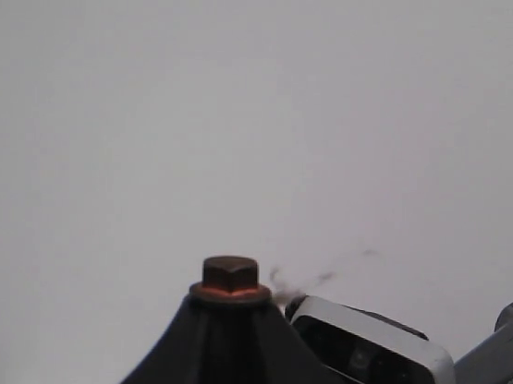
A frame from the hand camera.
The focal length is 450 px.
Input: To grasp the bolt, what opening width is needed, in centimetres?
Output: 1.3 cm
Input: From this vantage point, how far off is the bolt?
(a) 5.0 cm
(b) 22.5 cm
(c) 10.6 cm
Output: c
